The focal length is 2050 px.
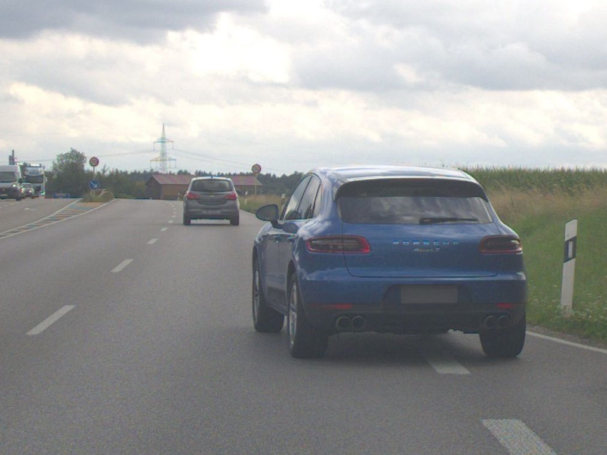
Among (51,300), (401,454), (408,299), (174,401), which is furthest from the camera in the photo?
(51,300)

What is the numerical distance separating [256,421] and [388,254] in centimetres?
328

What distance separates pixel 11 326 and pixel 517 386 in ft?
21.8

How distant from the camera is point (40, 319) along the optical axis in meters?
20.8

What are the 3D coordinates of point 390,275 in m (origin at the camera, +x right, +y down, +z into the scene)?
(0.66, 0.36, 15.51)

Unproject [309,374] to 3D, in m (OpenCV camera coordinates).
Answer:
(0.05, 1.11, 15.52)

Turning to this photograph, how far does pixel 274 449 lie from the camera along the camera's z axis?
1129 cm

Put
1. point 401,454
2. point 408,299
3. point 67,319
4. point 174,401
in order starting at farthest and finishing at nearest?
point 67,319
point 408,299
point 174,401
point 401,454

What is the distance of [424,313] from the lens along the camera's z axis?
15.6 metres

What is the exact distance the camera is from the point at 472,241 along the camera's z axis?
51.2ft

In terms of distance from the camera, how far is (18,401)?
1359 centimetres

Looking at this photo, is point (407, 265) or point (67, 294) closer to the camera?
point (407, 265)

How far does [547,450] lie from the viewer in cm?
1128

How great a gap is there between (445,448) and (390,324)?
4.35m

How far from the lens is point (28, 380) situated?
1490 cm

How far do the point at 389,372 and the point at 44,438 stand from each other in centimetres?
458

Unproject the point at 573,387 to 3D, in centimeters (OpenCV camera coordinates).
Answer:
(195, 114, 1478)

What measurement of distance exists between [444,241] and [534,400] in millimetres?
2049

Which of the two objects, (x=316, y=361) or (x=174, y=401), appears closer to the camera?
(x=174, y=401)

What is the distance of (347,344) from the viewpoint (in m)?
15.9

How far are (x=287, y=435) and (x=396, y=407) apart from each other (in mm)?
1696

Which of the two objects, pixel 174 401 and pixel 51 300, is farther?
pixel 51 300

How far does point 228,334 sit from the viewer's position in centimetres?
1919
